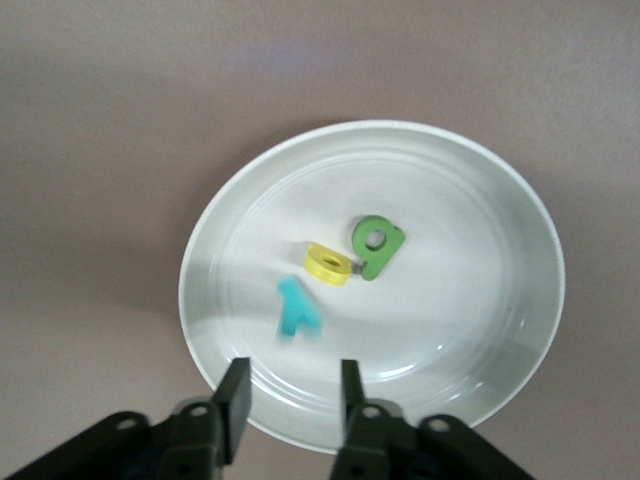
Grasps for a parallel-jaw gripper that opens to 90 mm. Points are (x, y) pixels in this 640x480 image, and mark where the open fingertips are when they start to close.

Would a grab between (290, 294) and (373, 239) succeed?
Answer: Yes

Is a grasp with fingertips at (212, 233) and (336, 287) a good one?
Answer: No

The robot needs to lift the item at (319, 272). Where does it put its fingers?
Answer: [[314, 288], [338, 237]]

